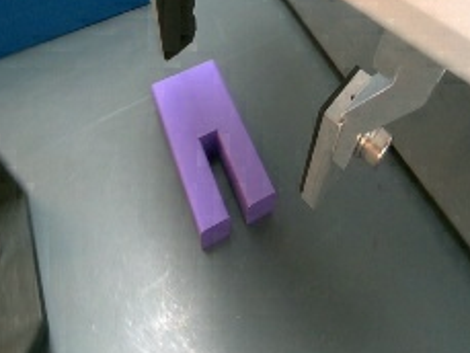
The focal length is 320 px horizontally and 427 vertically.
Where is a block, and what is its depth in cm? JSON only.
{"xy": [202, 122], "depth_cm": 22.8}
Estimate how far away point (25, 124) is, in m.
0.25
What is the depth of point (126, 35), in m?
0.30
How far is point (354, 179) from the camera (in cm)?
23.1
